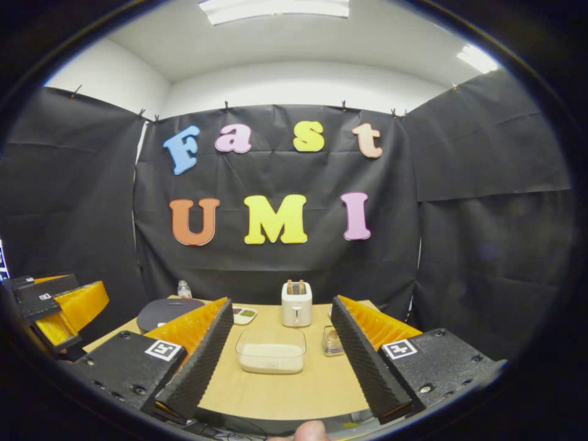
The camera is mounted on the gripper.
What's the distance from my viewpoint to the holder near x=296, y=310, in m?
0.708
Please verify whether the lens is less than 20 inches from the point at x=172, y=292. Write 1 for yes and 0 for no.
0
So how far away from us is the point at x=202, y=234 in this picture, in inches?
41.1
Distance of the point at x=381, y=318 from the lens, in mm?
101
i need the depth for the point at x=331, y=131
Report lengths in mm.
1200
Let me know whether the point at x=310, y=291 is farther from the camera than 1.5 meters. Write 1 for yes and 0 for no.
0
